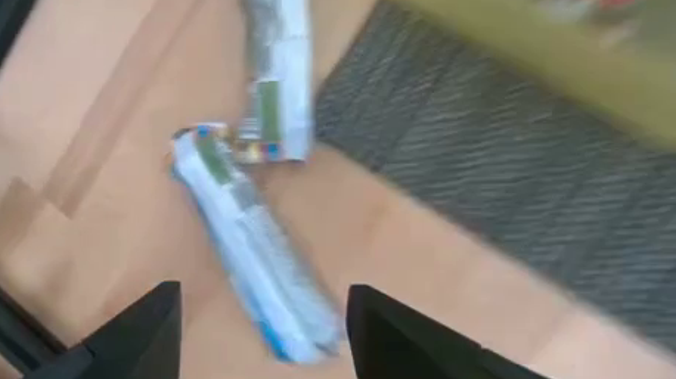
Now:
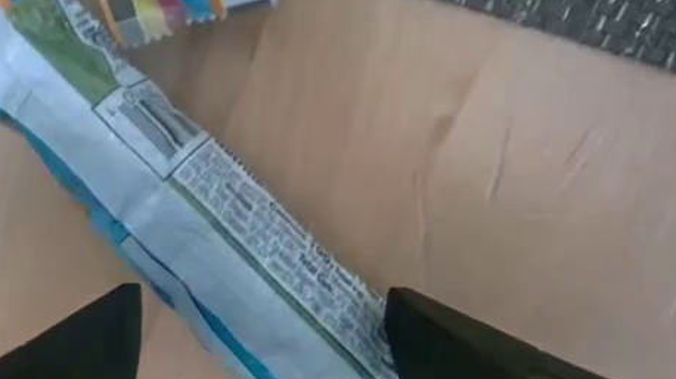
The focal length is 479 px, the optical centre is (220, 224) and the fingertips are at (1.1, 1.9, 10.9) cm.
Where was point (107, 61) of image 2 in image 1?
[229, 167]
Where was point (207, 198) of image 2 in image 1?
[256, 234]
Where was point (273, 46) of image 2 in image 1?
[302, 179]
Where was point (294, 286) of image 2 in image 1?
[285, 282]
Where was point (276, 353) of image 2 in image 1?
[269, 307]
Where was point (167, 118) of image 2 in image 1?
[252, 197]
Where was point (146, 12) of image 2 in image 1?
[253, 152]
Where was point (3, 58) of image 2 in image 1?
[189, 158]
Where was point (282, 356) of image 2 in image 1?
[272, 309]
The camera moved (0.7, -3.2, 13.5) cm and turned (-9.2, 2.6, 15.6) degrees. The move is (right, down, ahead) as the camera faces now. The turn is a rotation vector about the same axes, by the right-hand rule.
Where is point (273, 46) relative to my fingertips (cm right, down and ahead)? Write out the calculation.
In image 1: (302, 179)
Lens distortion: small
Without the rotation = (302, 179) rotated by (9.2, -2.6, -15.6) degrees = (256, 83)
Parallax in y = 83 - 46 = 37 px
Pixels from centre = 83 - 224 = -141 px
Depth = (focal length * move down - pixels from centre * move ahead) / parallax = (479 * (-3.2) - (-141) * 13.5) / 37 = (-1532.8 - (-1903.5)) / 37 = 370.7 / 37 = 10.0 cm
Right of the camera = (x - centre x) * depth / focal length = (273 - 220) * 10.0 / 479 = 1.1 cm
Down from the camera = (y - centre y) * depth / focal length = (46 - 224) * 10.0 / 479 = -3.7 cm
Offset = (right, down, depth) - fingertips = (1.1, -3.7, 10.0) - (1.1, 1.9, 10.9) = (0.0, -5.6, -0.9) cm
Would closing now pinch that exact spot? no
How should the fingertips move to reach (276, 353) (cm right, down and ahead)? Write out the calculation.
In image 1: (269, 307)
Lens distortion: small
Without the rotation = (269, 307) rotated by (9.2, -2.6, -15.6) degrees = (257, 217)
Parallax in y = 217 - 353 = -136 px
Pixels from centre = 217 - 224 = -7 px
Depth = (focal length * move down - pixels from centre * move ahead) / parallax = (479 * (-3.2) - (-7) * 13.5) / (-136) = (-1532.8 - (-94.5)) / (-136) = -1438.3 / (-136) = 10.6 cm
Right of the camera = (x - centre x) * depth / focal length = (276 - 220) * 10.6 / 479 = 1.2 cm
Down from the camera = (y - centre y) * depth / focal length = (353 - 224) * 10.6 / 479 = 2.9 cm
Offset = (right, down, depth) - fingertips = (1.2, 2.9, 10.6) - (1.1, 1.9, 10.9) = (0.1, 1.0, -0.3) cm
Would closing now pinch that exact spot? yes
